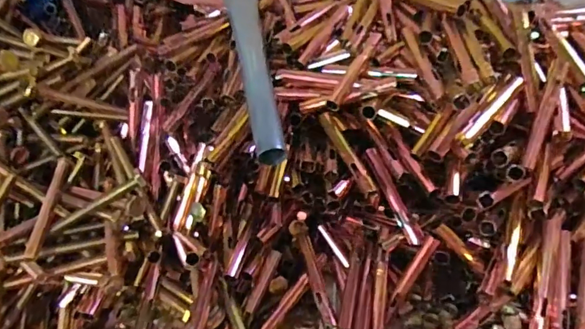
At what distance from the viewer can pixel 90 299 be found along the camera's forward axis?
0.36m

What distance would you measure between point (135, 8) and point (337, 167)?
30.4 centimetres

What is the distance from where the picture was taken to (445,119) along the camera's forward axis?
333 millimetres

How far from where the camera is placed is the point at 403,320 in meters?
0.35

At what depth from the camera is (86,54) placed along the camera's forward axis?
18.10 inches

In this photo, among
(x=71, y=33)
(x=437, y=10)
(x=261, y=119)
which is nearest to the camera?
(x=261, y=119)

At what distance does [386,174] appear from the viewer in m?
0.35

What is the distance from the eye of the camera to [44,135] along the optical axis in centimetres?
41.2

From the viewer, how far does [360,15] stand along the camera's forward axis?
420 millimetres

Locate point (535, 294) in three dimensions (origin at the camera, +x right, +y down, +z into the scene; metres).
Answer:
(0.173, 0.092, 0.314)

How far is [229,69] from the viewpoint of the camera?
1.400ft

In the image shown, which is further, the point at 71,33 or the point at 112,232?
the point at 71,33

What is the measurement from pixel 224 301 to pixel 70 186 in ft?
0.56

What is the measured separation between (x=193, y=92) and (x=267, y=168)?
106mm

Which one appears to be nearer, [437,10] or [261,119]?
[261,119]

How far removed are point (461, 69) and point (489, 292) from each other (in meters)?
0.16

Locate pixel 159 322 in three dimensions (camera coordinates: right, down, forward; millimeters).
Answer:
(-115, 136, 386)

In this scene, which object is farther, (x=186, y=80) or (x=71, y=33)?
(x=71, y=33)

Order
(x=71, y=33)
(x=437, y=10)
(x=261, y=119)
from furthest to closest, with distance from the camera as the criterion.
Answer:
(x=71, y=33) → (x=437, y=10) → (x=261, y=119)

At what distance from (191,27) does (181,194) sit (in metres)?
0.17

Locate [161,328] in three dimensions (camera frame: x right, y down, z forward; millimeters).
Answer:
(-112, 140, 383)

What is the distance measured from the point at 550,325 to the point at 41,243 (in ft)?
1.25

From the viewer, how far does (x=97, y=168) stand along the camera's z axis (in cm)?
42.2
